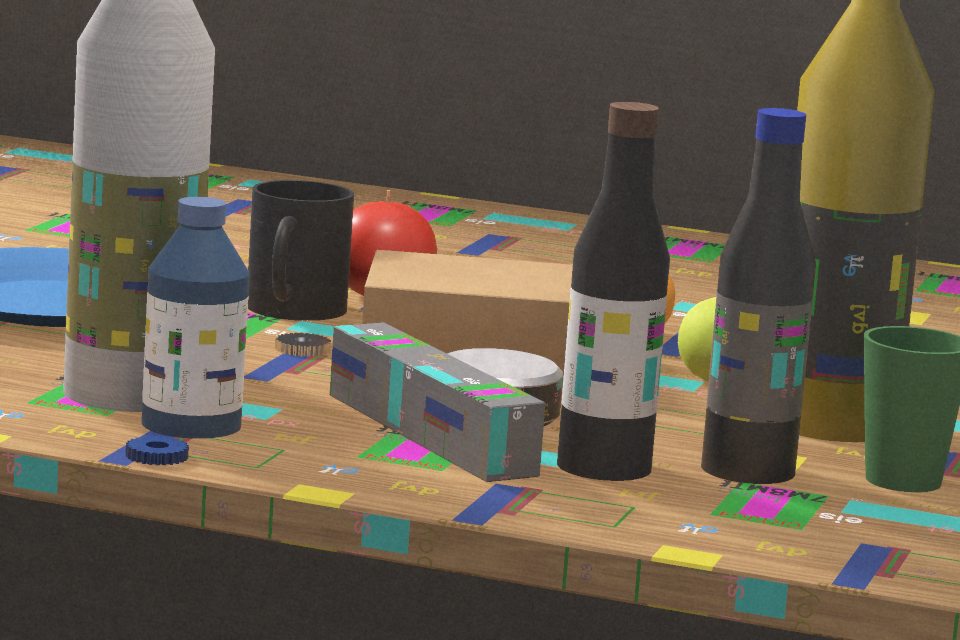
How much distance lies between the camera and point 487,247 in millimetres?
2540

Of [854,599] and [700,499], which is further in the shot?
[700,499]

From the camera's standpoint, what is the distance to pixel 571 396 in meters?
1.915

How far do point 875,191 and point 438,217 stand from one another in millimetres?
706

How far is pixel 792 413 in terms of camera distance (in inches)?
75.95

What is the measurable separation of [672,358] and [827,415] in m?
0.212

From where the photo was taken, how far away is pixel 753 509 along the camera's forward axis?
73.89 inches

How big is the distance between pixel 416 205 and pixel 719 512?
0.870 meters

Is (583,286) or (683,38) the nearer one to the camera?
(583,286)

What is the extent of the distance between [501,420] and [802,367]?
0.643 ft

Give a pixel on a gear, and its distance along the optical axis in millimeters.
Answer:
[302,344], 2159 millimeters

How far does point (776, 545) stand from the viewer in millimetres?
1810

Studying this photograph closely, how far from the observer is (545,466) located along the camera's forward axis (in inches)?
76.17

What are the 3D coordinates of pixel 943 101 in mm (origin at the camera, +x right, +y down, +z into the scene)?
(388, -183, 2579)

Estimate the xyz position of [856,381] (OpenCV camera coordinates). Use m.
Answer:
(0.248, 0.041, 2.030)

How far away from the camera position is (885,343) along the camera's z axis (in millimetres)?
1964

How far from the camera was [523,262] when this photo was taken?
7.338ft

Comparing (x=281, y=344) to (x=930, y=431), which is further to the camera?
(x=281, y=344)
